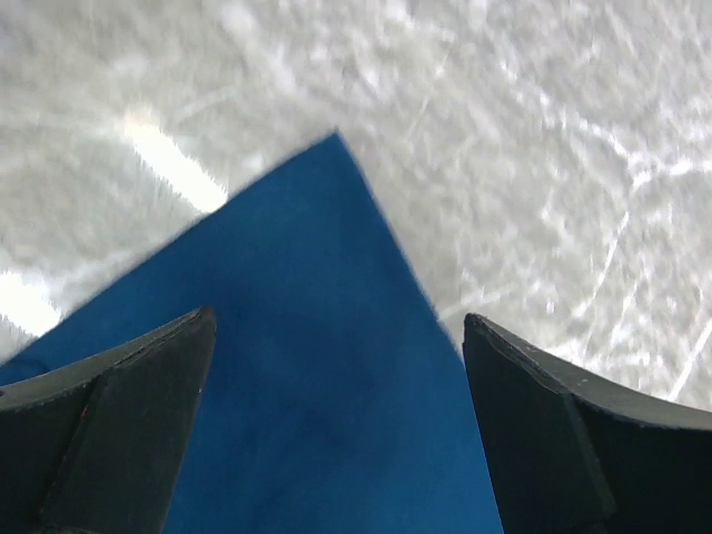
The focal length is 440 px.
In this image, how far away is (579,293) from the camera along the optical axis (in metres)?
0.292

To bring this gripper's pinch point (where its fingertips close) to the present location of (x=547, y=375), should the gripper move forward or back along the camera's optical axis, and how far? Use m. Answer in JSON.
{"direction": "back", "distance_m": 0.060}

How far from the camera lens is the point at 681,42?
0.310 metres

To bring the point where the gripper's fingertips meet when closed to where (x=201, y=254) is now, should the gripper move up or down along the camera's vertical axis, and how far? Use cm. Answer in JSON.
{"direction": "up", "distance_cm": 2.5}

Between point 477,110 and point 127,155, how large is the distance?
0.620 feet

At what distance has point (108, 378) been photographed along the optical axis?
87mm

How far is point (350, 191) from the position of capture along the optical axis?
228 mm

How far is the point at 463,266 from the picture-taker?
0.258m

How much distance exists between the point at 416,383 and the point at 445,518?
0.090 meters

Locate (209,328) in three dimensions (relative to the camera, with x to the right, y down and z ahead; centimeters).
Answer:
(-4.8, 2.0, 14.6)

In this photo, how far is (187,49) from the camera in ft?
0.648

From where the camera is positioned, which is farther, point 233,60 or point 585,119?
point 585,119

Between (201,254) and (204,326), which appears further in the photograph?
(201,254)

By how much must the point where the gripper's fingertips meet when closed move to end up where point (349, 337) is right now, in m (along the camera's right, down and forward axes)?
(0.004, 0.019, 0.084)

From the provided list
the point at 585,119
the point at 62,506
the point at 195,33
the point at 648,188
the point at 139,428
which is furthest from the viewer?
the point at 648,188

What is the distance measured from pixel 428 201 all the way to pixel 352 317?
78 mm

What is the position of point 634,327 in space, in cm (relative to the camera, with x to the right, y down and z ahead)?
(20.4, 4.2, 31.3)

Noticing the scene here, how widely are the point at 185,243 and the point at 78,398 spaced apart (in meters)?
0.133

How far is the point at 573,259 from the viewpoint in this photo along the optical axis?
0.288 meters

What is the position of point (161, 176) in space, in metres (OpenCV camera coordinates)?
(-0.088, -0.043, 0.198)

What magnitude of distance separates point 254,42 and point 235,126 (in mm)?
41

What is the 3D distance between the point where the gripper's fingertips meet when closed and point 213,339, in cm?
4.3

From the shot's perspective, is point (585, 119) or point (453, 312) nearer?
point (453, 312)

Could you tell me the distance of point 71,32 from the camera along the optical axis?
182 millimetres

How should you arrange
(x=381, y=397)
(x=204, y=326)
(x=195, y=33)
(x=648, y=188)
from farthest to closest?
(x=648, y=188) > (x=381, y=397) > (x=195, y=33) > (x=204, y=326)

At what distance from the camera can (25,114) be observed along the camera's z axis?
178mm

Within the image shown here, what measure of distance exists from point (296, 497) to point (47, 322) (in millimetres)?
148
